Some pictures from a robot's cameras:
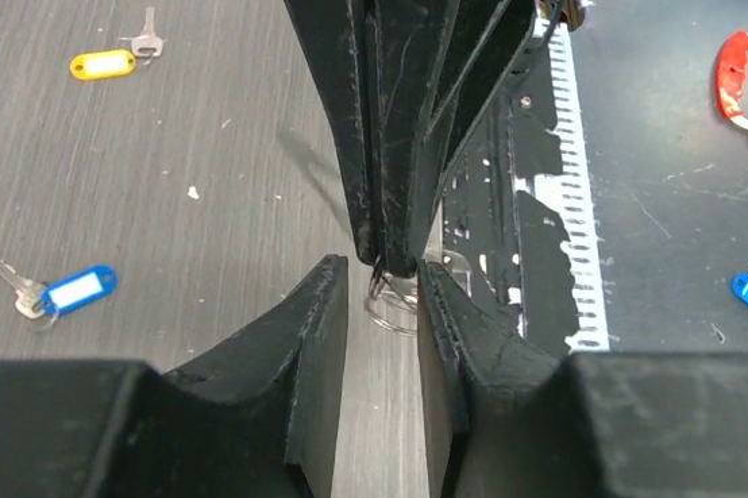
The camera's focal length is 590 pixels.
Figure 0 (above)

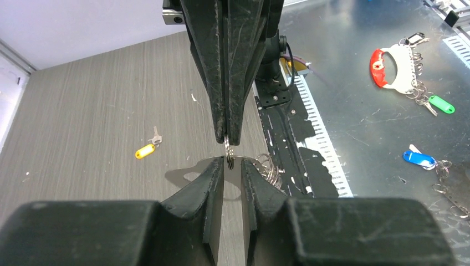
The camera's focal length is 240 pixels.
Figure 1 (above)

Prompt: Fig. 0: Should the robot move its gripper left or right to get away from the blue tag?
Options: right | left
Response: right

